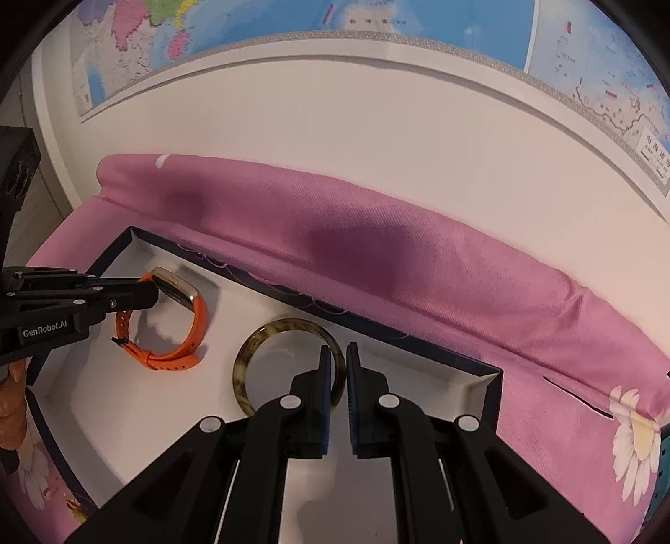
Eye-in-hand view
Input: Between the surface at (374, 252) and the surface at (397, 378), which is nearer the lens? Tell me briefly.
Output: the surface at (397, 378)
Input: what's the real distance the surface at (305, 103) to the surface at (374, 252)
Tell me briefly.
Output: Around 0.122 m.
Input: Estimate the true distance between the surface at (397, 378) and the surface at (274, 394). Tell me briefly.
Output: Approximately 0.069 m.
